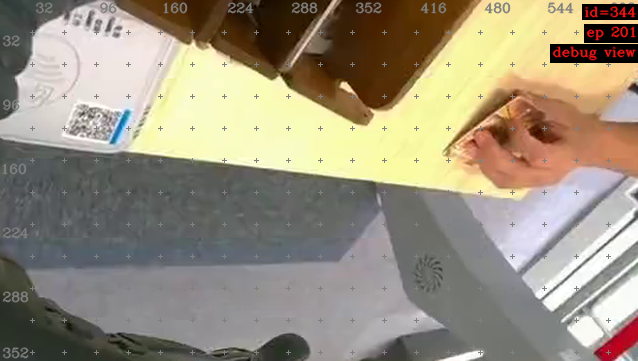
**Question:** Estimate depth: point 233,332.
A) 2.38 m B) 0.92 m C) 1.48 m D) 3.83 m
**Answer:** A

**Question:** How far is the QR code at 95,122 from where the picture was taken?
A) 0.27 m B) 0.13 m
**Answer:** A

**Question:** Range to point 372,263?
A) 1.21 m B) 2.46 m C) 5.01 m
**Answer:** B

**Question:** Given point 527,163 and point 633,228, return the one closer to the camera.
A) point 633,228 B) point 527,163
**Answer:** B

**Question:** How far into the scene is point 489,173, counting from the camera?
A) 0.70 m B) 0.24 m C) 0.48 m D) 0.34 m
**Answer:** C

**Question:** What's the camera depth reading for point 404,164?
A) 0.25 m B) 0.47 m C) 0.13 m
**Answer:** B

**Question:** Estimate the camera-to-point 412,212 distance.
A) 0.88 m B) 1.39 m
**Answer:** B

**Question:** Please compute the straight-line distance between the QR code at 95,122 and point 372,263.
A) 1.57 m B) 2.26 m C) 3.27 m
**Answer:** B

